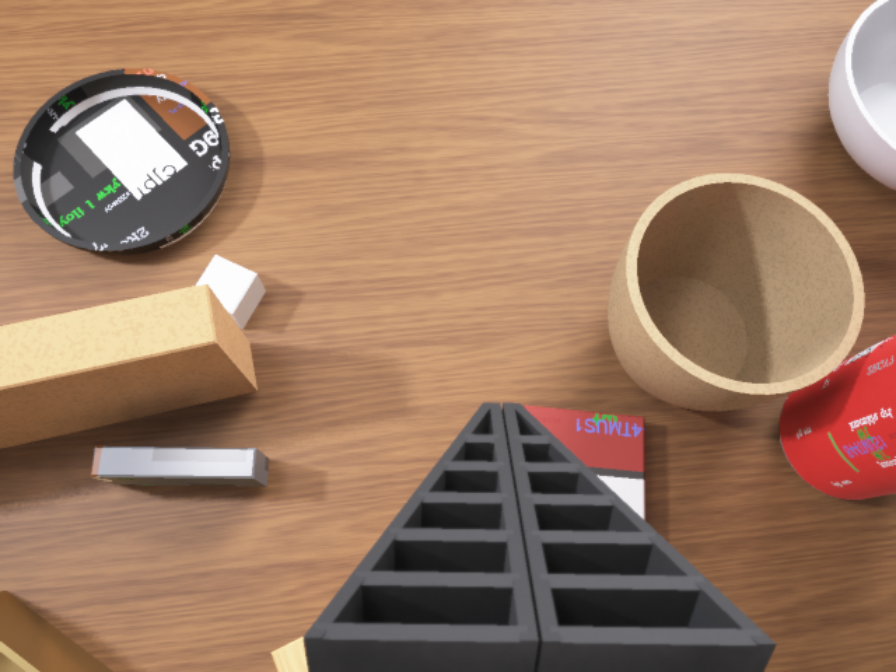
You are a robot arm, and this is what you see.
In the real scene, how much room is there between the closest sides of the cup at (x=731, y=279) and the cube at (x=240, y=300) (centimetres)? 14.5 cm.
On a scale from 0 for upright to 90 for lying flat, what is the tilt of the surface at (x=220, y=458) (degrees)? 90°.
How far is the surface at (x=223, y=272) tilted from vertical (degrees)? 90°.
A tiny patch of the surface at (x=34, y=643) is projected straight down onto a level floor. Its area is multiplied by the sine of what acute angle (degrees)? 0°.
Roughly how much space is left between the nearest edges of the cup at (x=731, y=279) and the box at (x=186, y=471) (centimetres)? 14.4 cm.
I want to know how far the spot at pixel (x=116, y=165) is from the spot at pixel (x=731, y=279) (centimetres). 28.4 cm.
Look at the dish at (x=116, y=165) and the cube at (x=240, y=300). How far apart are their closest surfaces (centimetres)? 2.2 cm.
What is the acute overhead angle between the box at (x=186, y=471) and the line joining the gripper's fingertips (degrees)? 0°.
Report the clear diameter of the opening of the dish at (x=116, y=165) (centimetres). 8.8 cm.
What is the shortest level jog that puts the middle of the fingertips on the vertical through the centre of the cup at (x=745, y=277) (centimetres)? 12.8 cm.
